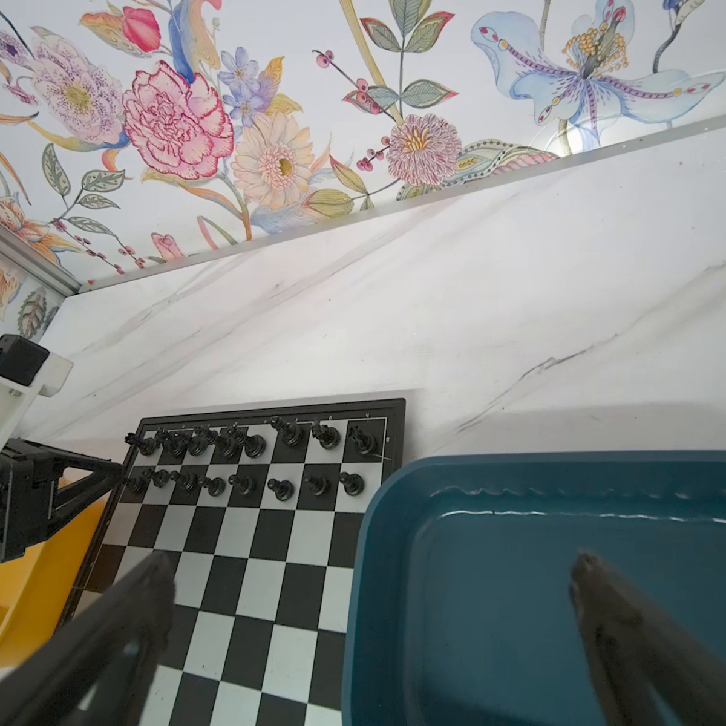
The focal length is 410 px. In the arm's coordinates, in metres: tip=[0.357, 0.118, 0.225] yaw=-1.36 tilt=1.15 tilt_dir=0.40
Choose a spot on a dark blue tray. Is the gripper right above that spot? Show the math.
Dark blue tray: pixel (620, 469)
Where the gripper would land: (497, 631)
Error right in the picture ≈ 0.086 m
Error up in the picture ≈ 0.063 m
Picture right, in the arm's axes = (cos(yaw), sin(yaw)) = (cos(-1.36), sin(-1.36)) = (0.209, -0.978)
Picture up, in the arm's axes = (-sin(yaw), cos(yaw)) = (0.978, 0.209)
Move = error right × picture right + error up × picture up = 0.086 × (0.209, -0.978) + 0.063 × (0.978, 0.209) = (0.080, -0.071) m
New position = tip + move = (0.357, 0.118) + (0.080, -0.071) = (0.437, 0.047) m
Length of the move = √(0.080² + (-0.071)²) = 0.107 m
Lined up (within 0.02 m)? 0.107 ≥ 0.02, so no
